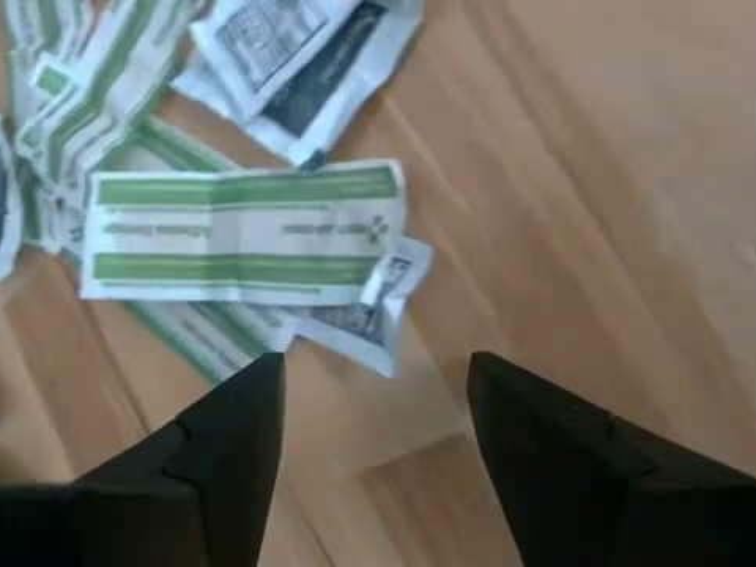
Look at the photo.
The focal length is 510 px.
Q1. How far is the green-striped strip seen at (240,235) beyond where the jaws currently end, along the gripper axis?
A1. 0.030 metres

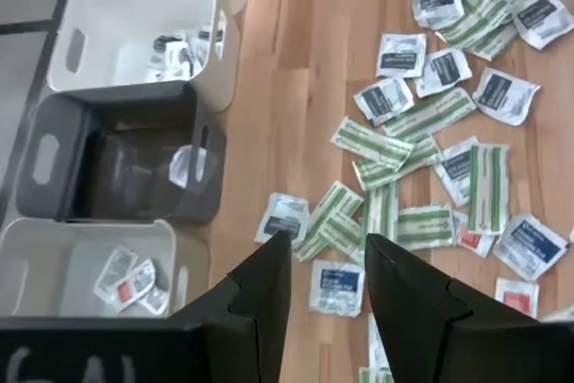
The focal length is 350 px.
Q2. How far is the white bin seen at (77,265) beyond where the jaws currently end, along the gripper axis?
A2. 0.246 metres

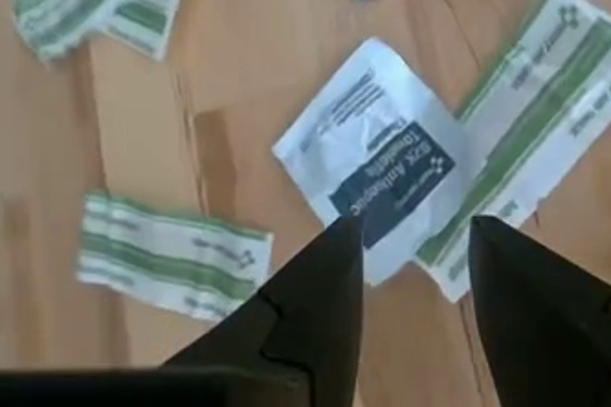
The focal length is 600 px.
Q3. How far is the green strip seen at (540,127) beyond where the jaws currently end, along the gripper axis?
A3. 0.051 metres

